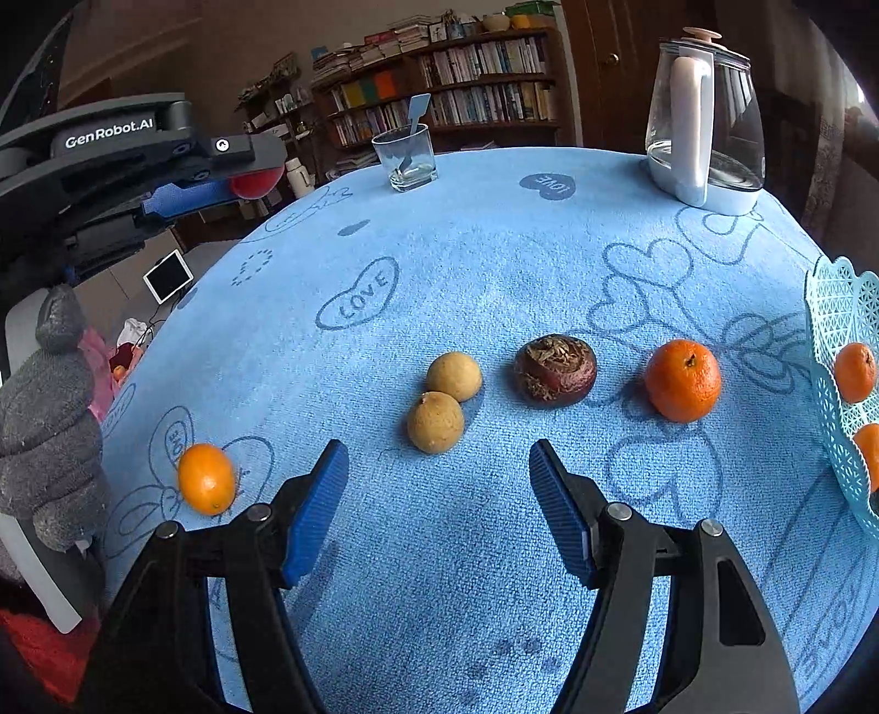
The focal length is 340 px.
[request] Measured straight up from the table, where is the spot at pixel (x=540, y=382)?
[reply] 1.6 centimeters
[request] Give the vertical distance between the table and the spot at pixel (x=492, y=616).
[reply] 0.0 centimeters
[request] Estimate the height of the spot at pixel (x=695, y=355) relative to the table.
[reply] 3.1 centimeters
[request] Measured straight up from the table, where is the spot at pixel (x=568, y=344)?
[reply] 1.8 centimeters
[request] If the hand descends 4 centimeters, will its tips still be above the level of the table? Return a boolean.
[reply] false
